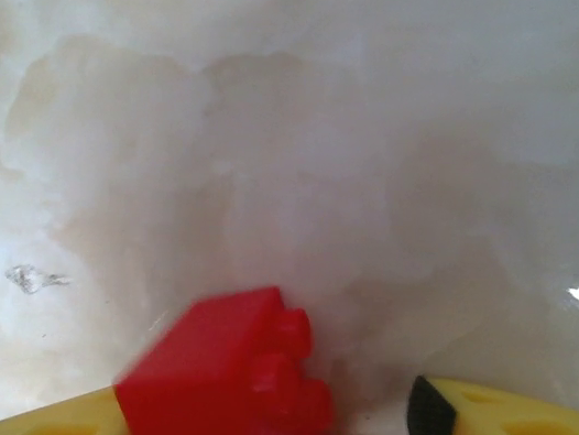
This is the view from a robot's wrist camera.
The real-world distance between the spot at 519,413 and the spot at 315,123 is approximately 0.060 m.
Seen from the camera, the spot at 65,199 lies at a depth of 0.095 m.
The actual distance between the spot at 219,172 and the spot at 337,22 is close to 0.035 m.
